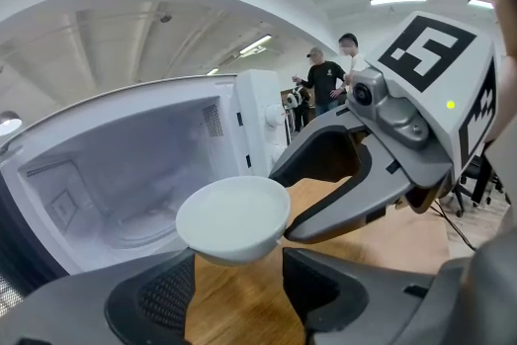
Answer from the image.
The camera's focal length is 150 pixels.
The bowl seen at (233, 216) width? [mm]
86 mm
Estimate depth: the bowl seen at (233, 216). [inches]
4.6 in
